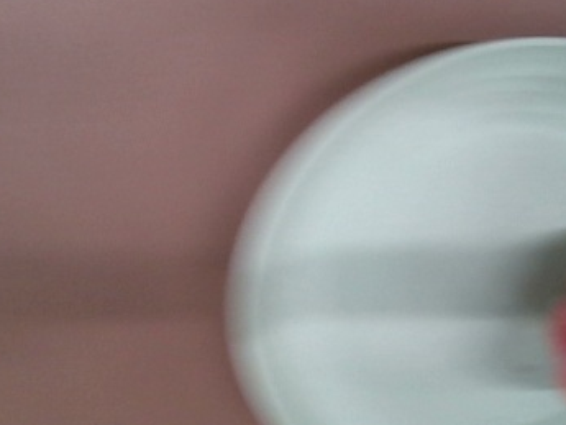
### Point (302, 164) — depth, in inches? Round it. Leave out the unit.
10

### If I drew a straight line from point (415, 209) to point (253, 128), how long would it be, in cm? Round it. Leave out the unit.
7

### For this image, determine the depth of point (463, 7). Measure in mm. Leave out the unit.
235

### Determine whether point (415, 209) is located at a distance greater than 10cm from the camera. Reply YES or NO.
YES

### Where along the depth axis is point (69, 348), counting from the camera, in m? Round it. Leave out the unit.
0.30

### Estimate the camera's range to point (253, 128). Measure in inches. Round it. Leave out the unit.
10

